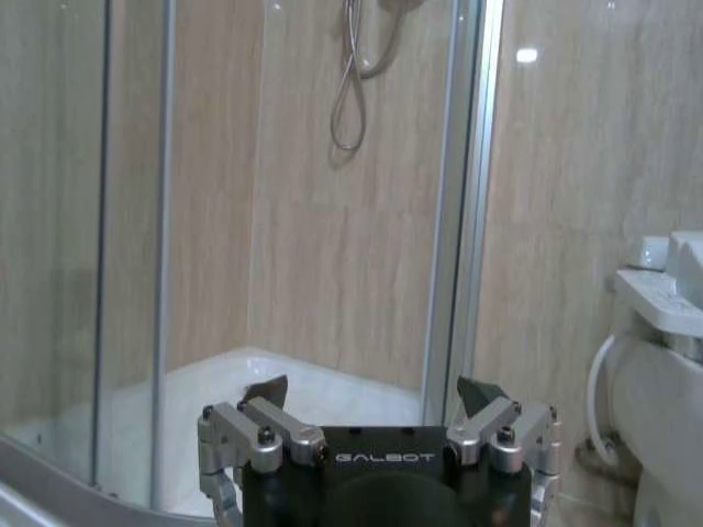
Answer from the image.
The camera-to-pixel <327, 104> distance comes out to 129.2 centimeters.
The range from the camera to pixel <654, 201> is 94.5 centimeters.
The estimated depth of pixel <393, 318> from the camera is 121.5 centimeters.
